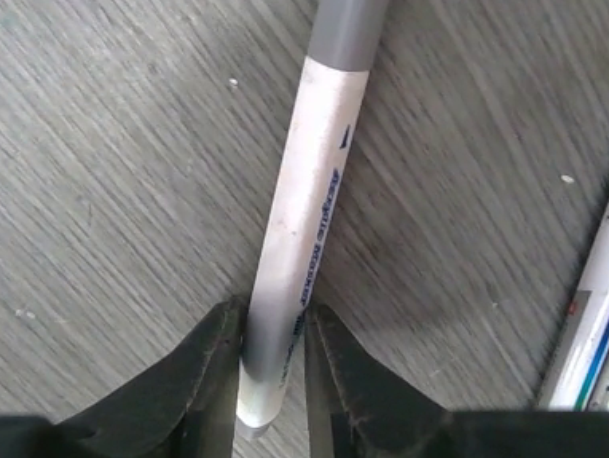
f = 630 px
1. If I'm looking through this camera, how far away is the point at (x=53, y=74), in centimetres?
12.6 cm
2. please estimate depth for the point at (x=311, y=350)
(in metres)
0.133 m
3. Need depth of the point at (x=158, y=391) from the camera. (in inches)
3.5 in
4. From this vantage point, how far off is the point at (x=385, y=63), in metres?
0.126 m
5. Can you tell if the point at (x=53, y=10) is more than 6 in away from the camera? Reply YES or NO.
NO
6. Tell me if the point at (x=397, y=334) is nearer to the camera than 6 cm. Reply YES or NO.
NO
